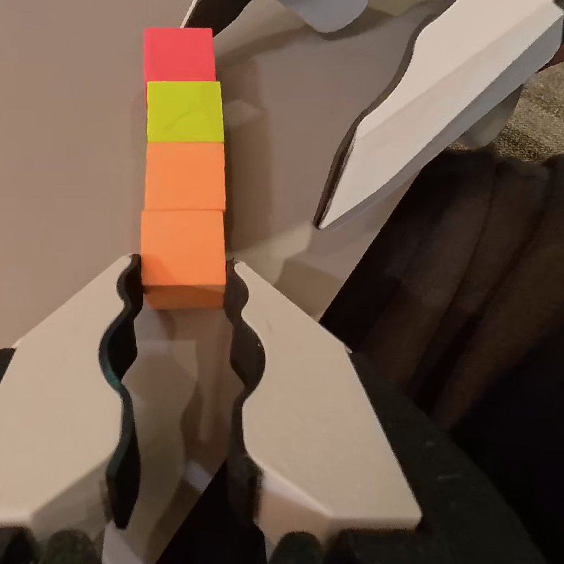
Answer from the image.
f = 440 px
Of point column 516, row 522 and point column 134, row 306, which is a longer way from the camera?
Point column 134, row 306
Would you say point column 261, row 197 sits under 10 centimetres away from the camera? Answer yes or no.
No
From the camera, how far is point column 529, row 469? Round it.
Approximately 15 centimetres
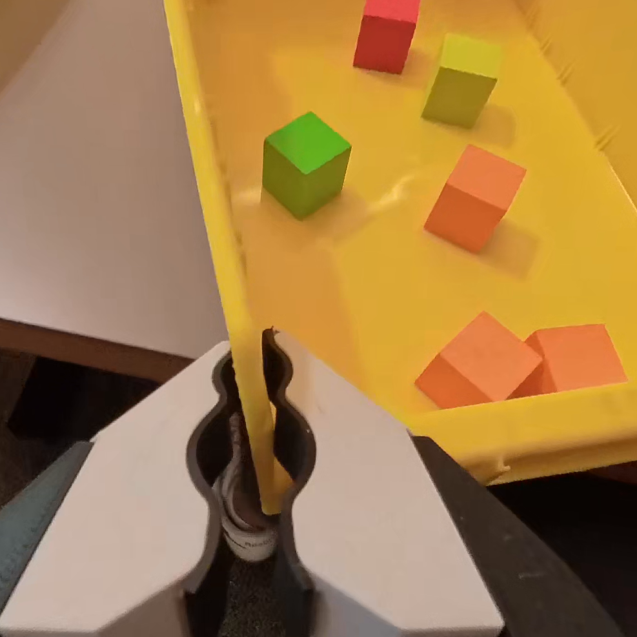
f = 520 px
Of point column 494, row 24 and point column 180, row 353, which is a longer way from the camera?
Point column 494, row 24
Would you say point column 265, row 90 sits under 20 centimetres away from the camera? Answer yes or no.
No
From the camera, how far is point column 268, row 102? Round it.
Approximately 27 centimetres
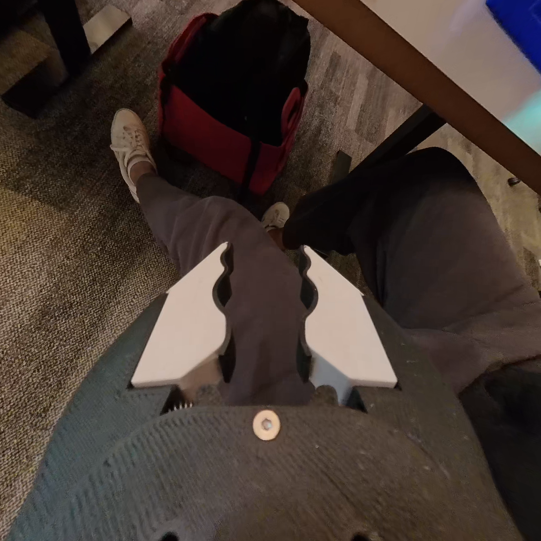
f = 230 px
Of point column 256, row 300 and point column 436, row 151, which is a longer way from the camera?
Point column 436, row 151
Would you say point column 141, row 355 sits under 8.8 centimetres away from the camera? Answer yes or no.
Yes
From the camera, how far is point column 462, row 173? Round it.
Approximately 37 centimetres
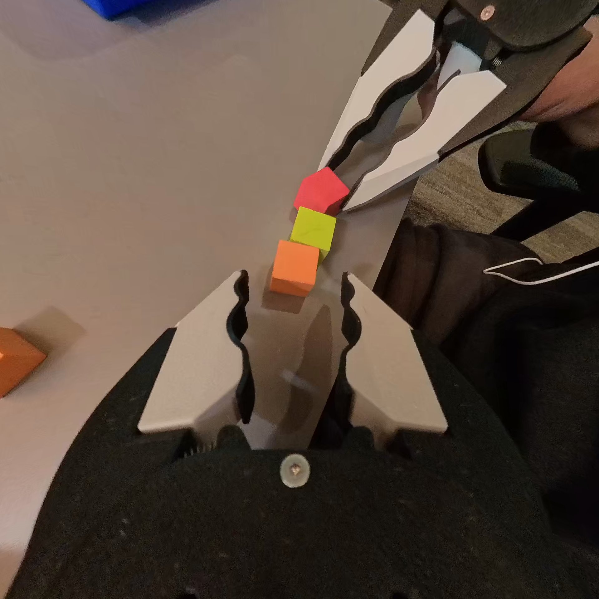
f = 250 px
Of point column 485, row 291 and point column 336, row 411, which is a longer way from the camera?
Point column 485, row 291
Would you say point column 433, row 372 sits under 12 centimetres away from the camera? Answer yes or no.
Yes
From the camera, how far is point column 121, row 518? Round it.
Approximately 4 centimetres
